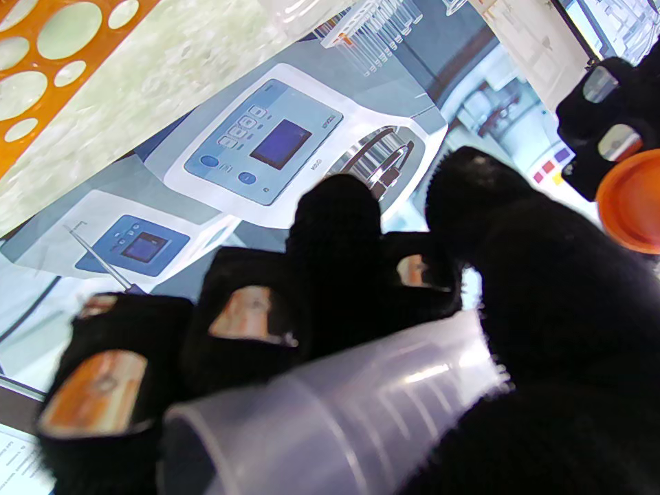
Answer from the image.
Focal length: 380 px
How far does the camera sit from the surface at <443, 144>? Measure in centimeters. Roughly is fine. 103 cm
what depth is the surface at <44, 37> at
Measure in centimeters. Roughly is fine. 14 cm
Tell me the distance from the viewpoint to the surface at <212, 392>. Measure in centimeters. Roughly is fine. 6 cm
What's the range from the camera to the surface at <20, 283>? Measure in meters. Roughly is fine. 0.47 m
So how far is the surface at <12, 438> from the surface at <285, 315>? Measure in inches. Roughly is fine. 22 in
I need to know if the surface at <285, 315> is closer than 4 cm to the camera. no
